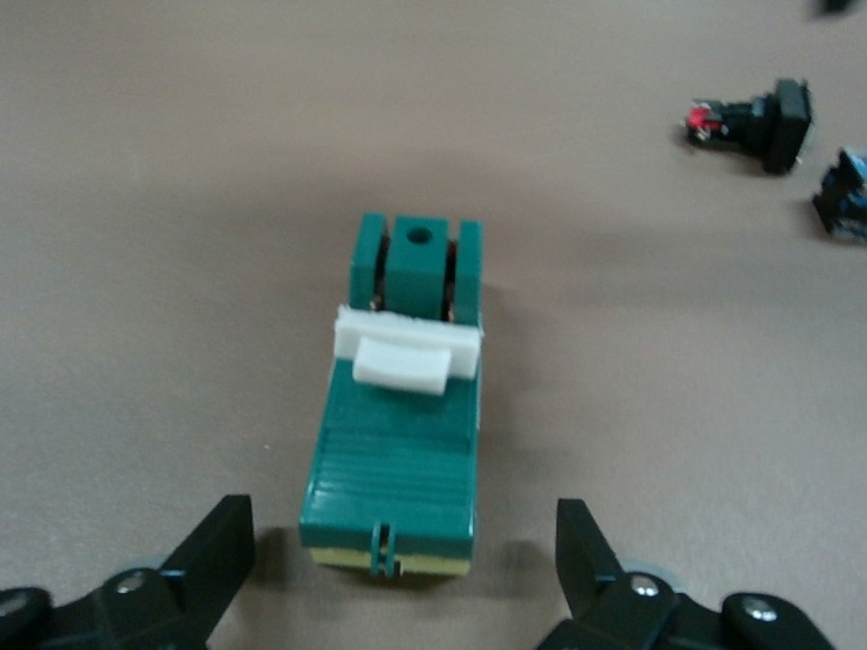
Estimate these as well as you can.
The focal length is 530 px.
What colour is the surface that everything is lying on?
Greyish brown
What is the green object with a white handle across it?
A knife switch
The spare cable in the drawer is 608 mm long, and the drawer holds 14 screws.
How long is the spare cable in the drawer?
608 mm
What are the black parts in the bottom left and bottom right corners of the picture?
They are the jaws of the gripper.
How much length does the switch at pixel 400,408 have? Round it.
4 inches
